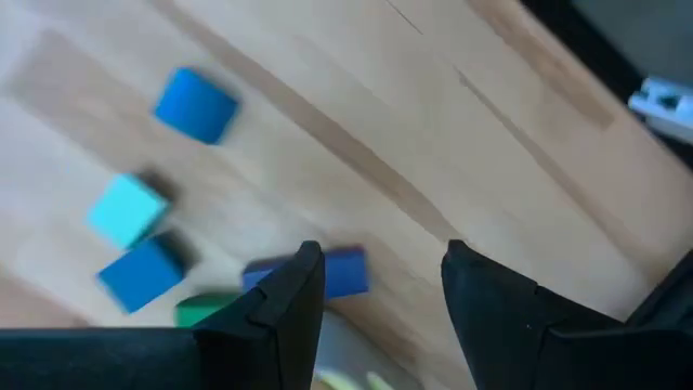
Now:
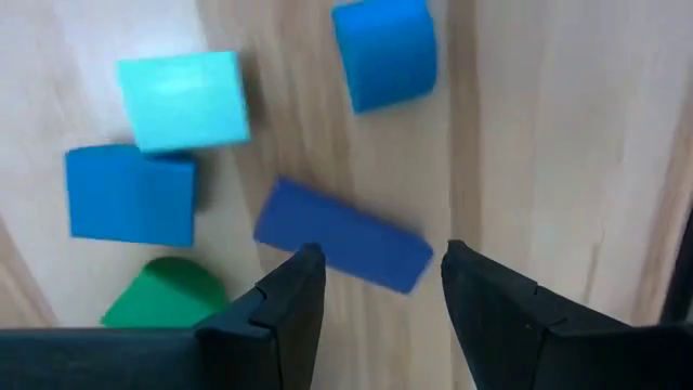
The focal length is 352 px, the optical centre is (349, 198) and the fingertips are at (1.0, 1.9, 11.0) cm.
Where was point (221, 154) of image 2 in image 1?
[177, 226]
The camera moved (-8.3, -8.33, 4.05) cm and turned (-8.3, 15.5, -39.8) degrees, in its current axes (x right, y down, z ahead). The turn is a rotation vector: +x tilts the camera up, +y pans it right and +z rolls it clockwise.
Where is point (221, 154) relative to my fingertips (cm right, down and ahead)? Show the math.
In image 1: (177, 226)
Lens distortion: small
With the camera's turn undone = (177, 226) rotated by (8.3, -15.5, 39.8) degrees = (86, 0)
Shift in y = 0 - 154 = -154 px
Pixels from centre = 0 - 198 = -198 px
Depth = (focal length × move down - pixels from centre × move ahead) / shift = (352 × (-8.33) - (-198) × 4.05) / (-154) = (-2932.16 - (-801.9)) / (-154) = -2130.26 / (-154) = 13.8 cm
Right of the camera = (x - centre x) × depth / focal length = (221 - 349) × 13.8 / 352 = -5.0 cm
Down from the camera = (y - centre y) × depth / focal length = (154 - 198) × 13.8 / 352 = -1.7 cm
From the fingertips = (right, down, depth) - fingertips = (-5.0, -1.7, 13.8) - (1.0, 1.9, 11.0) = (-6.0, -3.6, 2.8) cm
Is that point where the fingertips would close? no
